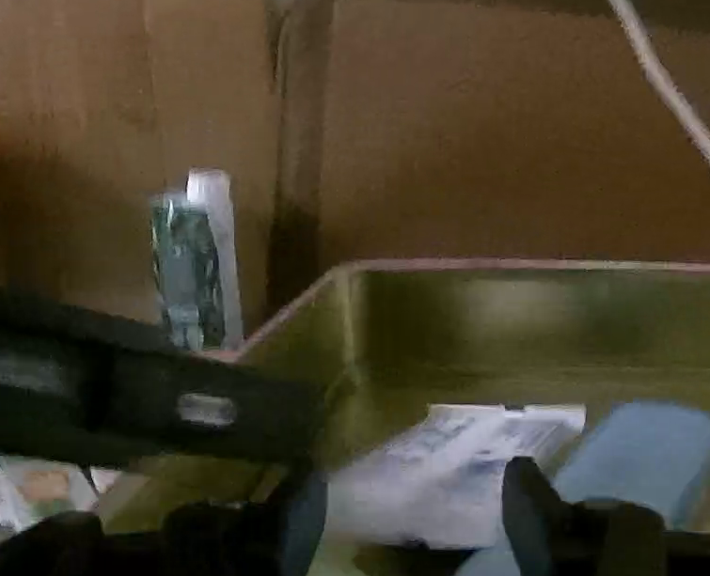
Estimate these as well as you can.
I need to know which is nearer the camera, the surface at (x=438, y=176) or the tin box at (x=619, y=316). the tin box at (x=619, y=316)
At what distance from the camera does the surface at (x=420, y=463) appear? 27.0 cm
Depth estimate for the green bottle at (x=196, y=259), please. 42.1 cm
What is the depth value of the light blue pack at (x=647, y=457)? 22.4 cm
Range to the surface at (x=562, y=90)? 40.2 cm
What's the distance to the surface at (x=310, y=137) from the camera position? 44.7 cm
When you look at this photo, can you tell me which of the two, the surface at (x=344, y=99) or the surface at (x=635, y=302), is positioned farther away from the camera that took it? the surface at (x=344, y=99)
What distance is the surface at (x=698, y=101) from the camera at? 38.4 cm
